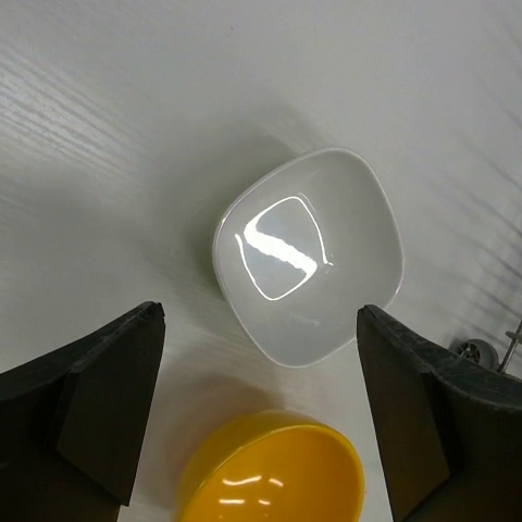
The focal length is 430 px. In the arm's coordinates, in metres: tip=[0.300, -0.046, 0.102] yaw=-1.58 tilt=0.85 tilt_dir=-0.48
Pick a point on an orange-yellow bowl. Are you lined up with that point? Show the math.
Orange-yellow bowl: at (273, 467)
Where the gripper would land if lowered straight down: (189, 273)
Error right in the picture ≈ 0.041 m
Error up in the picture ≈ -0.120 m
Picture right, in the arm's axes = (cos(yaw), sin(yaw)) = (cos(-1.58), sin(-1.58)) = (-0.009, -1.000)
Picture up, in the arm's axes = (-sin(yaw), cos(yaw)) = (1.000, -0.009)
Move = error right × picture right + error up × picture up = 0.041 × (-0.009, -1.000) + (-0.120) × (1.000, -0.009) = (-0.120, -0.040) m
Goal = tip + move = (0.300, -0.046) + (-0.120, -0.040) = (0.180, -0.086) m
Distance to move = √((-0.120)² + (-0.040)²) = 0.126 m
Lined up (within 0.02 m)? 0.126 ≥ 0.02, so no
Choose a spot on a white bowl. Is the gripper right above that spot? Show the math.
White bowl: at (308, 250)
Where the gripper would land if lowered straight down: (189, 273)
Error right in the picture ≈ 0.071 m
Error up in the picture ≈ 0.008 m
Picture right, in the arm's axes = (cos(yaw), sin(yaw)) = (cos(-1.58), sin(-1.58)) = (-0.009, -1.000)
Picture up, in the arm's axes = (-sin(yaw), cos(yaw)) = (1.000, -0.009)
Move = error right × picture right + error up × picture up = 0.071 × (-0.009, -1.000) + 0.008 × (1.000, -0.009) = (0.007, -0.071) m
Goal = tip + move = (0.300, -0.046) + (0.007, -0.071) = (0.307, -0.117) m
Distance to move = √(0.007² + (-0.071)²) = 0.071 m
Lined up (within 0.02 m)? 0.071 ≥ 0.02, so no
